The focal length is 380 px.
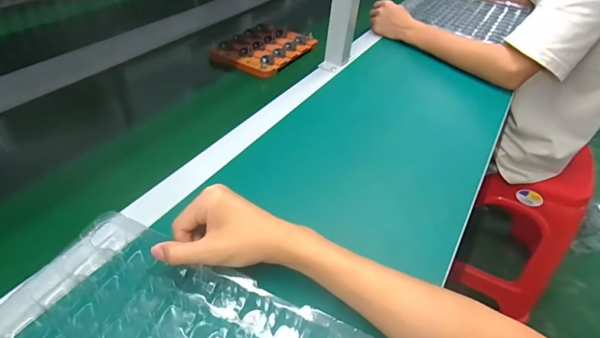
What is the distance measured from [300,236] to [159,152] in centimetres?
54.4

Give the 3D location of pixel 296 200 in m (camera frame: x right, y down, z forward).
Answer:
(-0.005, 0.044, 0.542)

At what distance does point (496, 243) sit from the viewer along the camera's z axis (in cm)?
129.7

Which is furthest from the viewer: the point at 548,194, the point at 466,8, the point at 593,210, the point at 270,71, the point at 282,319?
the point at 593,210

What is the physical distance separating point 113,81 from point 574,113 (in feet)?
3.88

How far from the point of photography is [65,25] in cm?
96.0

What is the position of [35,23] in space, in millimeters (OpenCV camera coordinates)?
(-622, -343, 897)

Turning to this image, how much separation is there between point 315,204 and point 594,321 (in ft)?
3.60

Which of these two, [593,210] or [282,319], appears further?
[593,210]

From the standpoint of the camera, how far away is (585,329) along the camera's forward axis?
108.3 centimetres

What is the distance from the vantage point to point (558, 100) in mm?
768

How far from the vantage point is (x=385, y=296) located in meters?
0.33

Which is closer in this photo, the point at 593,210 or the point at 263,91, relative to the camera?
the point at 263,91

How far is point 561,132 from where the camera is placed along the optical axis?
2.640 ft

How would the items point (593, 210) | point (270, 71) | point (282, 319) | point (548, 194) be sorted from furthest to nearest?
1. point (593, 210)
2. point (548, 194)
3. point (270, 71)
4. point (282, 319)

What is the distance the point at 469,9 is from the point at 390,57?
0.38 meters

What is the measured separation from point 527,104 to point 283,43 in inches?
20.27

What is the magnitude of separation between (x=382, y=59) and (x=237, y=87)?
0.29 m

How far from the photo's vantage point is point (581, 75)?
72.8cm

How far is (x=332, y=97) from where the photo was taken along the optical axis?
640mm

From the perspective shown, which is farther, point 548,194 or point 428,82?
point 548,194

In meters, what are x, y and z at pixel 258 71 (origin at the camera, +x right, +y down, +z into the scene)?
(-0.075, -0.177, 0.689)

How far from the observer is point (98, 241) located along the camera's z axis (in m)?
0.36
